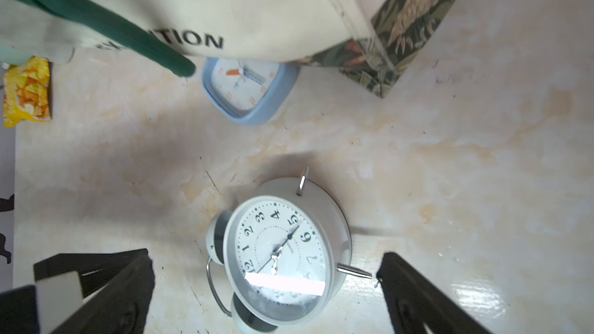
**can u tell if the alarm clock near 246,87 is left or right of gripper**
The answer is left.

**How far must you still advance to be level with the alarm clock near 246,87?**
18.9 centimetres.

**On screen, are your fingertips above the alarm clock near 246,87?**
No.

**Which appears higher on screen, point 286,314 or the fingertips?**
In the 2D image, the fingertips appear higher than point 286,314.

